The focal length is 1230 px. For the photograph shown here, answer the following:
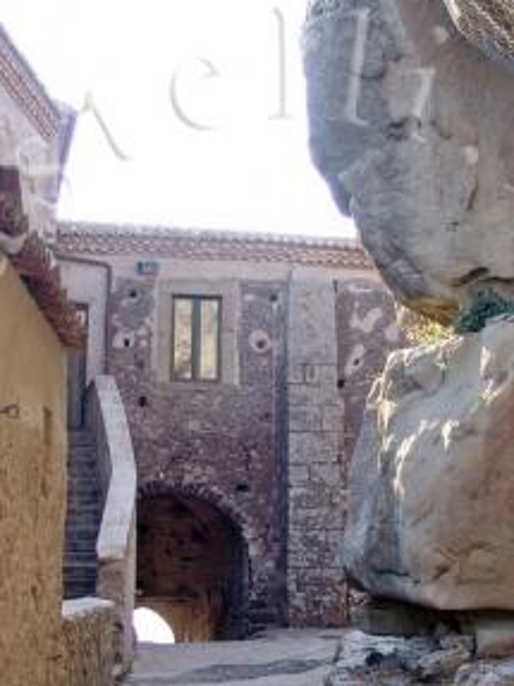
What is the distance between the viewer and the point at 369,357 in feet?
62.8

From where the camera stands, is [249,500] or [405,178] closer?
[405,178]

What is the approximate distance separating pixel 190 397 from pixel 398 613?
9311mm

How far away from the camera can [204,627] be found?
21484 millimetres

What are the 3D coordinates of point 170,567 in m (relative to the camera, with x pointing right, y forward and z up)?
(-1.48, 20.84, -3.84)

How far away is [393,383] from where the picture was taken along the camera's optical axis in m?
9.85

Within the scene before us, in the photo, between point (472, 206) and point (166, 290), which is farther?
point (166, 290)

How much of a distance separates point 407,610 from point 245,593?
8.48m

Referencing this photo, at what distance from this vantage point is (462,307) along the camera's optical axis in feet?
30.8

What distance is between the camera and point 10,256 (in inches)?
221

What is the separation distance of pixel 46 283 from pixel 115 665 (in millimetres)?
6082

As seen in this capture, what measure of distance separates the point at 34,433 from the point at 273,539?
39.1ft

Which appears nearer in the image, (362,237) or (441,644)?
(441,644)

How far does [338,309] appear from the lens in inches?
757

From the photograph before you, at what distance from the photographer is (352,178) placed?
10033 mm

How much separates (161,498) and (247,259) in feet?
13.4

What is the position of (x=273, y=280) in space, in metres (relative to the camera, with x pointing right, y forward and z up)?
(0.26, 19.28, 0.95)

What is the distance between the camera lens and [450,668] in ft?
25.1

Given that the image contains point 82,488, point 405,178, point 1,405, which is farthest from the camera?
point 82,488

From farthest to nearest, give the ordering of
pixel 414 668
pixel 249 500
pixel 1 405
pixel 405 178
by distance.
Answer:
pixel 249 500
pixel 405 178
pixel 414 668
pixel 1 405

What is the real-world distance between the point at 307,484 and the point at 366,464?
821 cm

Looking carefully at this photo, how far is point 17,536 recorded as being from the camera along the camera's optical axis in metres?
5.94

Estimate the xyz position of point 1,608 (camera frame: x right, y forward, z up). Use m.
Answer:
(-1.17, 5.57, -1.21)
